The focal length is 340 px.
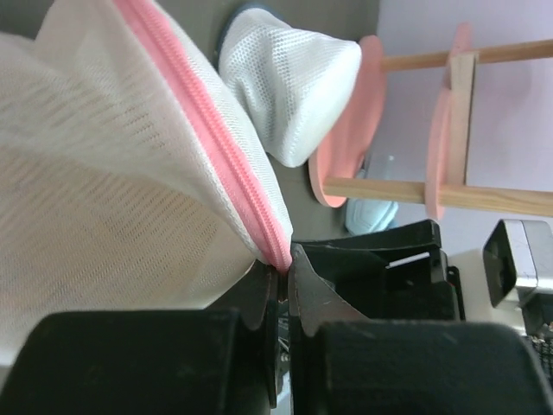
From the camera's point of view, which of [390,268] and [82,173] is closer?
[82,173]

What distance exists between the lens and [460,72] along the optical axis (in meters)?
0.44

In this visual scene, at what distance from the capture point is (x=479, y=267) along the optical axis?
0.21 m

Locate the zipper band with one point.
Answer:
[216, 147]

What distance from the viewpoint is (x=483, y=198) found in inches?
16.44

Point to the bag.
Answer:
(112, 173)

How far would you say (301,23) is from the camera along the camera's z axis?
1.540 feet

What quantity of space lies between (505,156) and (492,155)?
2.5 centimetres

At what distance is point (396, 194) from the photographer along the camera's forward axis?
473 millimetres

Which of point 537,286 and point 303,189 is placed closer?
point 537,286

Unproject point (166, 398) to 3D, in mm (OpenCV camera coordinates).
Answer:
(-10, 17, 29)

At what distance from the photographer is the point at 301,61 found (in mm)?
327

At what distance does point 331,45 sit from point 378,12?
533 millimetres

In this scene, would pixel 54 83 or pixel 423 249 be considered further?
pixel 423 249

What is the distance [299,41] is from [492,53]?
1.544ft

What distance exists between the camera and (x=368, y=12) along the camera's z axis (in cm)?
69.5

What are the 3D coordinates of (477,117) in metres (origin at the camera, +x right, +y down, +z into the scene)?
(0.420, -0.194, 0.714)

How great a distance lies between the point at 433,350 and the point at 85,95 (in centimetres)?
12.9

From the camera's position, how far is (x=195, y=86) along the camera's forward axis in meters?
0.10
